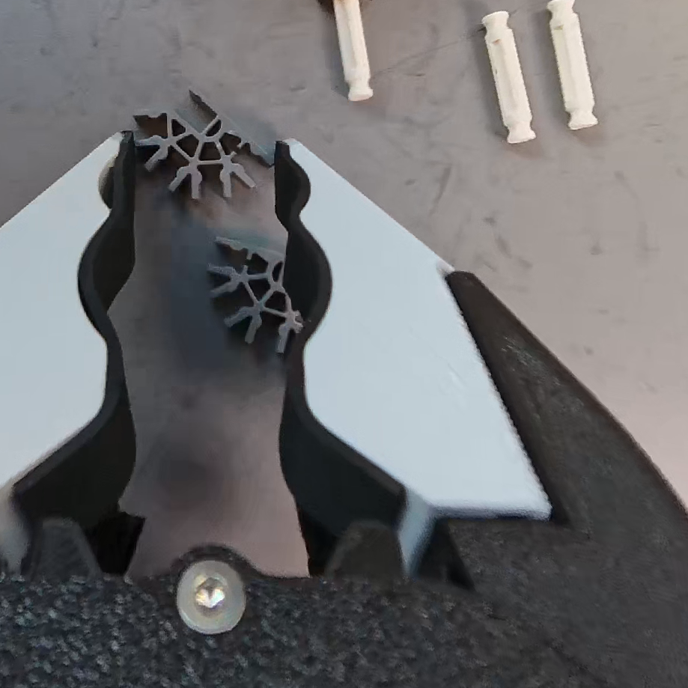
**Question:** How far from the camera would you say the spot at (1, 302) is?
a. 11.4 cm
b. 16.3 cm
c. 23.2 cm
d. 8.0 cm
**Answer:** d.

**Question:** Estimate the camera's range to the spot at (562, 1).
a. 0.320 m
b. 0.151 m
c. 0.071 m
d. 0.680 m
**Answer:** b.

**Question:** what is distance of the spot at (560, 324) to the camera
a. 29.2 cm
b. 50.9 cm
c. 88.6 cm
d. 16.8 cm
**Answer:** d.

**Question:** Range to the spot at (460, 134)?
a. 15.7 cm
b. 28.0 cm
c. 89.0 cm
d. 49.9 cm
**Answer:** a.

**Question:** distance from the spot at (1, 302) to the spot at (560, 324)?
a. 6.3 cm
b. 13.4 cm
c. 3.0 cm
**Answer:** b.

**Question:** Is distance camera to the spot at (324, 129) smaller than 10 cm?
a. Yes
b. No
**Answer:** b.

